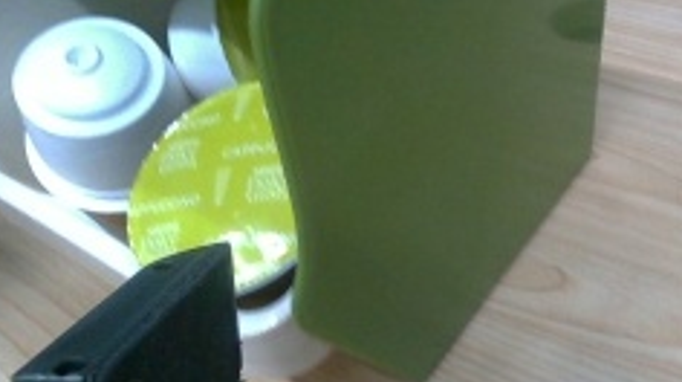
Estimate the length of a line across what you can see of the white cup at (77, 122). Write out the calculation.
Real size ≈ 5.0 cm
Endpoints: (41, 182), (135, 30)
Size in pixels = √((135 − 41)² + (182 − 30)²) = 179 px
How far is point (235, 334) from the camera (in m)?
0.087
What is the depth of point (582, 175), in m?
0.237
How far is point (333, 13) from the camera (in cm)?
9.8
